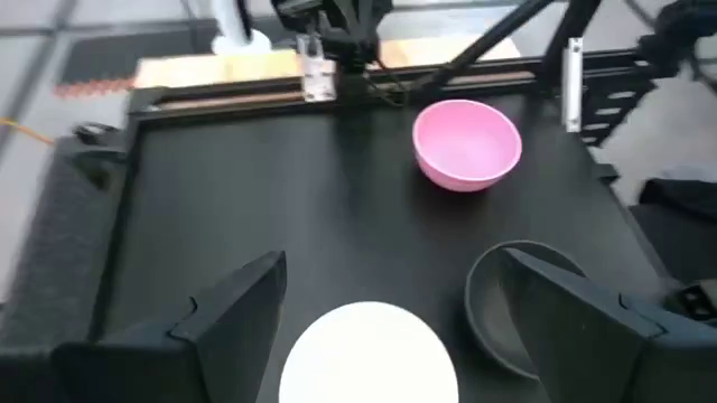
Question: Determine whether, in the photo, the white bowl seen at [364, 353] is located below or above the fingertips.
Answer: below

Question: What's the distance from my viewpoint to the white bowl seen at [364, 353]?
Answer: 12.7 inches

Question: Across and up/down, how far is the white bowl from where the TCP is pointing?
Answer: left: 0.3 inches / down: 7.1 inches

